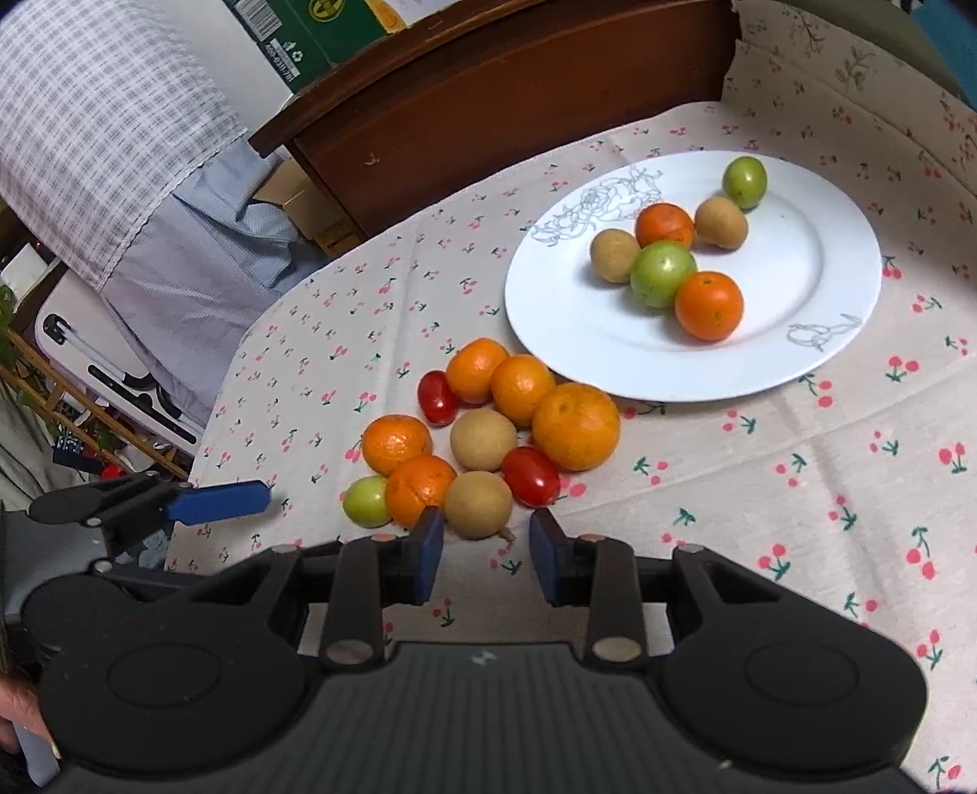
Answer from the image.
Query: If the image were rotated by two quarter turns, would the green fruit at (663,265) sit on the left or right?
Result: Left
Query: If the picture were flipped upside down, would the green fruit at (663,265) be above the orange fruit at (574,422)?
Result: No
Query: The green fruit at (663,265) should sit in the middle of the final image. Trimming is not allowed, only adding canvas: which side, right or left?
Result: Right
